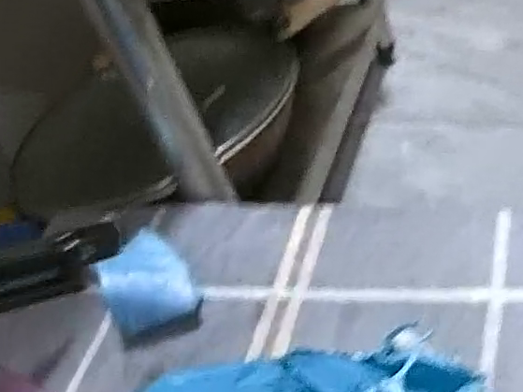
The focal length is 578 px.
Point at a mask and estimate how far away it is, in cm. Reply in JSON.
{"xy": [146, 292], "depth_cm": 33.1}
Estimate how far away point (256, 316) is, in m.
0.34
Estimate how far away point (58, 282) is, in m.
0.21
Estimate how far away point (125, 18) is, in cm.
31.4
